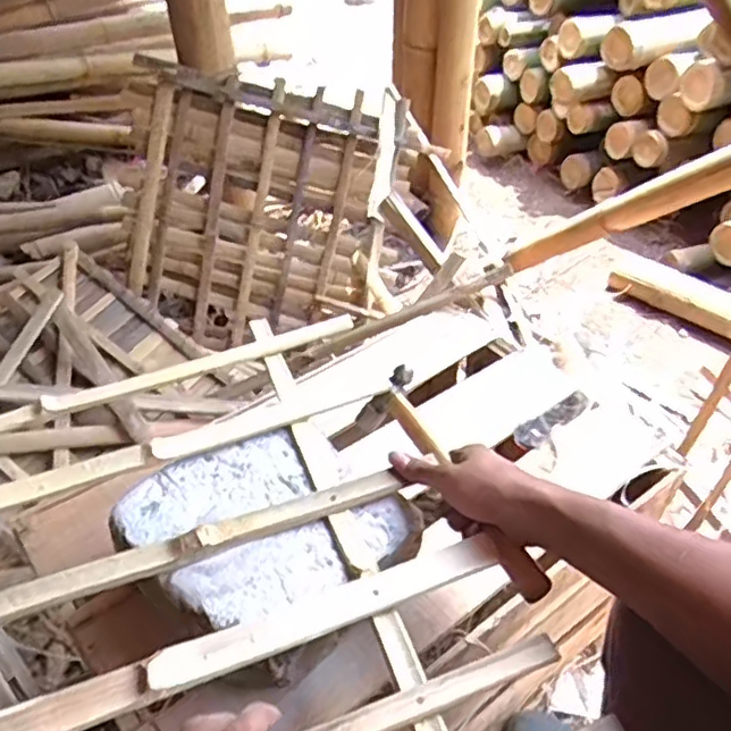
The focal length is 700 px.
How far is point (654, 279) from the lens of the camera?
1.55m

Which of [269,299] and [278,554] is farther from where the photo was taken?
[269,299]

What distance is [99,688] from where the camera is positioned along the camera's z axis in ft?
1.56

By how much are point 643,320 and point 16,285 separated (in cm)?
121.4

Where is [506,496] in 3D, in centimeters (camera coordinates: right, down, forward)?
(10.6, 9.8, 52.7)

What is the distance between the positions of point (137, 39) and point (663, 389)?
1.46 metres

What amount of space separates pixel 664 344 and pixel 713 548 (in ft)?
3.59

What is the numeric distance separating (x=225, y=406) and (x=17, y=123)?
1062 mm

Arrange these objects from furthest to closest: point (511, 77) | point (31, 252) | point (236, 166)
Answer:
point (511, 77), point (31, 252), point (236, 166)

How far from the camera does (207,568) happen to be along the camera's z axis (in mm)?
540

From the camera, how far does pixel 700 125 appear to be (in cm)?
155.3

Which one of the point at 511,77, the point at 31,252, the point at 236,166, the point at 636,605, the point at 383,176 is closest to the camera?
the point at 636,605

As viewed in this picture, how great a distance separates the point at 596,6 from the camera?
1.78 m

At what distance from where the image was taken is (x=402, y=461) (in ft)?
1.95

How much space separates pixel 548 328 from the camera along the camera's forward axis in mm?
1418

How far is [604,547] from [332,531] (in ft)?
0.69

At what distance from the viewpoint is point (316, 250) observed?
4.219 ft

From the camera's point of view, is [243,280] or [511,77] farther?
[511,77]

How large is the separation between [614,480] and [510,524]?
677 millimetres

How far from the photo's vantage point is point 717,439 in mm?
1238

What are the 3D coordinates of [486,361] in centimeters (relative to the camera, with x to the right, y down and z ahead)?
(16.0, -0.5, 92.7)

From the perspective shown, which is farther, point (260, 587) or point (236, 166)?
point (236, 166)

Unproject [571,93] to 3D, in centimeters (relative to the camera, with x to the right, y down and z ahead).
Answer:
(51.7, -68.2, 176.1)
